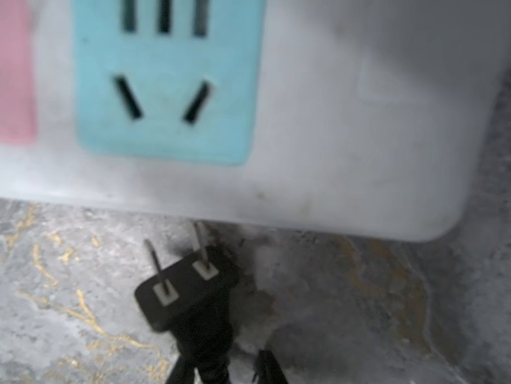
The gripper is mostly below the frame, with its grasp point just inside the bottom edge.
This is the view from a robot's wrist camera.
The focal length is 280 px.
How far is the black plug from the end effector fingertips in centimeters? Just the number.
4

